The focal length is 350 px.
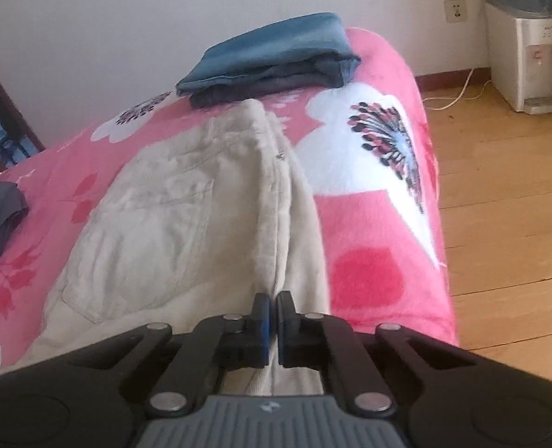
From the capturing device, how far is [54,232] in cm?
41.4

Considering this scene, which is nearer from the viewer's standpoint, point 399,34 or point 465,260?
point 465,260

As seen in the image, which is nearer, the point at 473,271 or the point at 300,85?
the point at 300,85

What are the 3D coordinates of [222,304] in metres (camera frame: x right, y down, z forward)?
(-0.026, 0.039, 0.168)

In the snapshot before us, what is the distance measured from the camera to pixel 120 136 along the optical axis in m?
0.557

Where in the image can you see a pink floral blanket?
(376, 192)

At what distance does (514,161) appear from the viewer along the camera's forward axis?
853 mm

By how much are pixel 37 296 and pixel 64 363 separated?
360 mm

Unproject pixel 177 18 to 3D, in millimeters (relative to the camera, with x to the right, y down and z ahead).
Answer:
(-379, -800, 1161)

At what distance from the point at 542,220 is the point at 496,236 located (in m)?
0.149

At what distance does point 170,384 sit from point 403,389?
52mm

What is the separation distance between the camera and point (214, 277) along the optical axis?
0.185 metres

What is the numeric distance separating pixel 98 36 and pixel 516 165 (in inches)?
64.94

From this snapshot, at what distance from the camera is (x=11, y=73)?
4.515ft

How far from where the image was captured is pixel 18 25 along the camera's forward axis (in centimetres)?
117.0

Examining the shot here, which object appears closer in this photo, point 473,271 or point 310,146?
point 310,146

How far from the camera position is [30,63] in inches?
52.46

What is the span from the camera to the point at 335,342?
84 millimetres
